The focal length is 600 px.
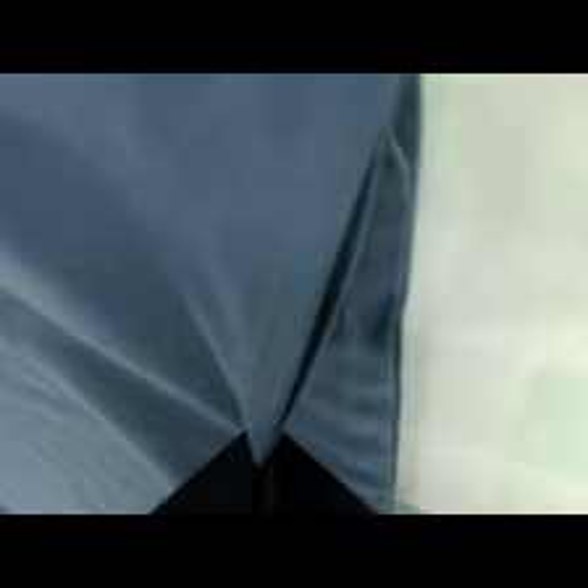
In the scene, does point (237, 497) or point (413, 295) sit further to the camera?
point (413, 295)

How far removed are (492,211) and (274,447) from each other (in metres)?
0.093

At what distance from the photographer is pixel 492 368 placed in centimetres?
20.1

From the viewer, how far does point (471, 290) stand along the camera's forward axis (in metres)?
0.190

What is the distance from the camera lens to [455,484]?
0.237 m

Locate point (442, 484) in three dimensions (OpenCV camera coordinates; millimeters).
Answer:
(75, 63, 240)

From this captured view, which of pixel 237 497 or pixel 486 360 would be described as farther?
pixel 486 360

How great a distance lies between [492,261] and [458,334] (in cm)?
3.0

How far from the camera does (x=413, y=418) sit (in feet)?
0.755

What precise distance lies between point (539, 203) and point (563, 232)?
0.035ft

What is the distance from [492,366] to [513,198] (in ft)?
0.194

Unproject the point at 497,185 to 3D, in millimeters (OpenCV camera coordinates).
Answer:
(68, -40, 169)

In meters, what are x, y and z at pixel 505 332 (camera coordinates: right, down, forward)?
(0.080, 0.002, 0.192)

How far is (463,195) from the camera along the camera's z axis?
0.175 metres

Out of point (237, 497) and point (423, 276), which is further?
point (423, 276)

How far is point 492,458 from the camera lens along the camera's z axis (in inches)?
8.71

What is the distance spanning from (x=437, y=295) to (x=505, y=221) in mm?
33

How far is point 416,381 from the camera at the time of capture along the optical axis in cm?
22.0

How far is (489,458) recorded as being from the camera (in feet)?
0.727

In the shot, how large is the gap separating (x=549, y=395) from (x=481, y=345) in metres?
0.027

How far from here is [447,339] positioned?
20.4cm
